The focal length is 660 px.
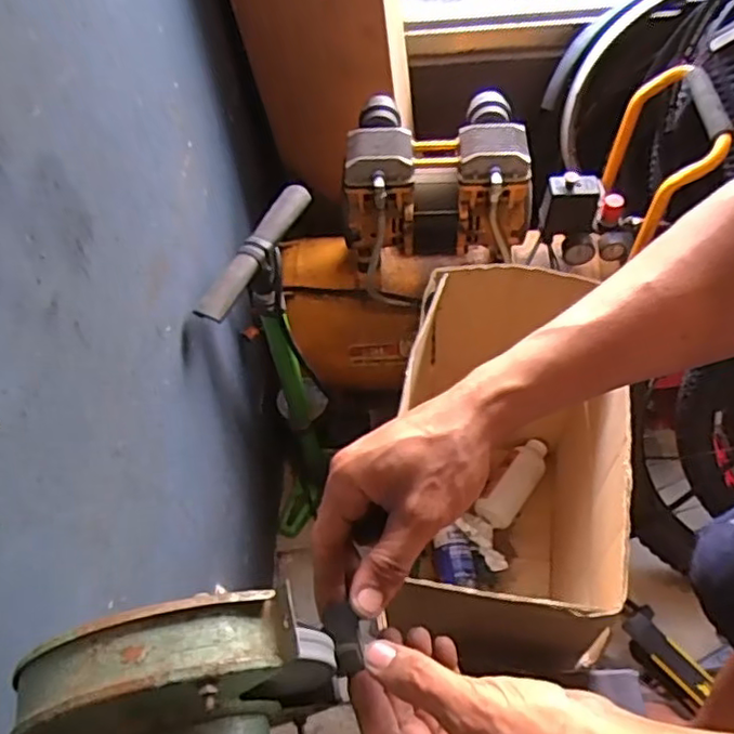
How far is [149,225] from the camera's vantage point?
2.214 feet

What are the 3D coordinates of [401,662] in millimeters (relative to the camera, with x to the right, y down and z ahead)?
(17, 150, 337)

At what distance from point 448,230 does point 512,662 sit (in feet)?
2.066

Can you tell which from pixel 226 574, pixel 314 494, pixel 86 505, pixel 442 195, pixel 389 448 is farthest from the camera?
pixel 314 494

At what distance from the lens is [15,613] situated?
41.0 cm

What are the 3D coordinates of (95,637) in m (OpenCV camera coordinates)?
(-0.116, 0.115, 0.282)

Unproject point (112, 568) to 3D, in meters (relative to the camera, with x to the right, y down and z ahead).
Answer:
(-0.210, 0.167, 0.546)

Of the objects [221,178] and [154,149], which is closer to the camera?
[154,149]

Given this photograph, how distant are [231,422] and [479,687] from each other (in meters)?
0.696

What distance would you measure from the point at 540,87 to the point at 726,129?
453 millimetres

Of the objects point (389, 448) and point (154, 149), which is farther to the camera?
point (154, 149)

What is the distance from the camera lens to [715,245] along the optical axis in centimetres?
36.7

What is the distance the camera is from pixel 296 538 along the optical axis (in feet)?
4.138

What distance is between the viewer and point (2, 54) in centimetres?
42.7

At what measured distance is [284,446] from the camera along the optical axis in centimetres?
131.1

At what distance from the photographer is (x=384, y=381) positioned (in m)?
1.241

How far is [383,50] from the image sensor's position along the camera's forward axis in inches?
43.15

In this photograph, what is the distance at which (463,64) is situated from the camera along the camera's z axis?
1.244m

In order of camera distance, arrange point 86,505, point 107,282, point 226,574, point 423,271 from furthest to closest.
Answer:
point 423,271 → point 226,574 → point 107,282 → point 86,505

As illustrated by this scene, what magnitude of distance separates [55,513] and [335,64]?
89.1 centimetres

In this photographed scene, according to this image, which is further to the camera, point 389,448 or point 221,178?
point 221,178

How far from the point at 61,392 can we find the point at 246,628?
268 millimetres

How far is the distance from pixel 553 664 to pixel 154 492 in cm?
54.4
